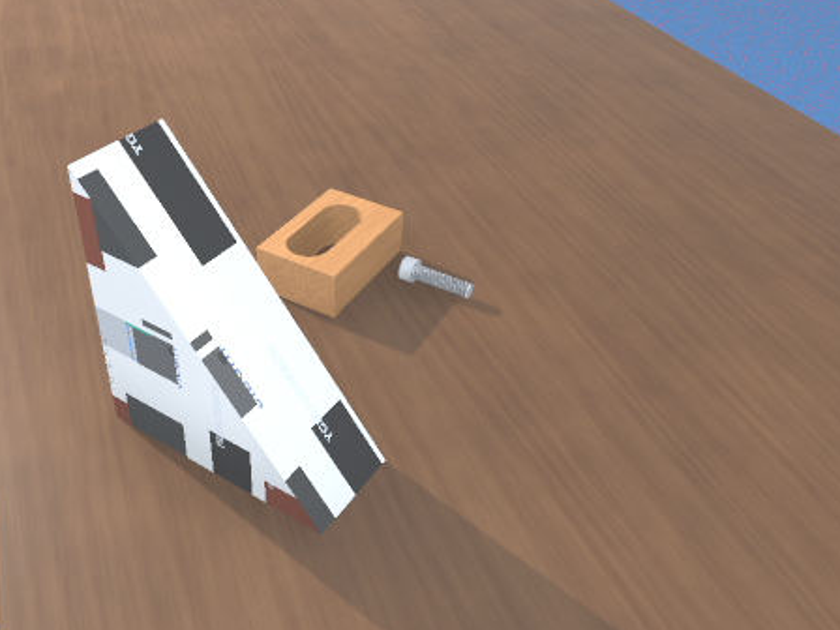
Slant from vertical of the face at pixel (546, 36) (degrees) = 90°
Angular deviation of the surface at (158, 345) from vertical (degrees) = 0°
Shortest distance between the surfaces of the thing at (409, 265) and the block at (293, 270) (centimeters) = 1.2 cm
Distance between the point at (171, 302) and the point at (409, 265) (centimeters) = 16.7 cm
